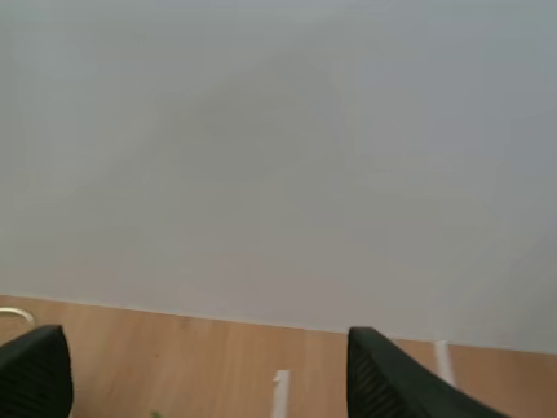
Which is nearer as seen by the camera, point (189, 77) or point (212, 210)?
point (189, 77)

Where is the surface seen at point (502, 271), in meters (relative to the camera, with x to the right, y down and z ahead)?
(0.210, 0.058, 0.474)

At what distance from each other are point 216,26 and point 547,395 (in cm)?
44.8

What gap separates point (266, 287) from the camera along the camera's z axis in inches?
20.25

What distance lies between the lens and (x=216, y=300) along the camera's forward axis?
53.1cm

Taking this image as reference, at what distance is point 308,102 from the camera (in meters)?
0.395

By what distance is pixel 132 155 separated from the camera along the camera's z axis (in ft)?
1.434

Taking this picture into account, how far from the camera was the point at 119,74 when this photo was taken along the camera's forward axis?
39.4 cm

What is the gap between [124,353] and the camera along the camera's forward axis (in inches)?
19.46

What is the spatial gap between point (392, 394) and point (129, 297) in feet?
1.627

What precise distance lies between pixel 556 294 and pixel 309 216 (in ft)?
0.826

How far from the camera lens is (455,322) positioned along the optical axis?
0.516 meters

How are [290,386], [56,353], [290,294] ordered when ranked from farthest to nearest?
[290,294] > [290,386] > [56,353]

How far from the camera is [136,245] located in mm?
497

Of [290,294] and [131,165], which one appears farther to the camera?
[290,294]

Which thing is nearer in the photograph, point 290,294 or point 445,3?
point 445,3

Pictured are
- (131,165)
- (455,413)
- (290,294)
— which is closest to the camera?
(455,413)

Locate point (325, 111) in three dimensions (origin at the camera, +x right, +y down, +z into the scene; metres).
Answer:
(0.036, -0.077, 0.398)

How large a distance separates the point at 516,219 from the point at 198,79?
296 mm

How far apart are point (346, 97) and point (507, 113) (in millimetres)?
123

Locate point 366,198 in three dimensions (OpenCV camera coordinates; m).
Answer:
(0.076, -0.009, 0.441)

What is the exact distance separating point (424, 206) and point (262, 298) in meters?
0.191

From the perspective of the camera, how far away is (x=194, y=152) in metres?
0.429
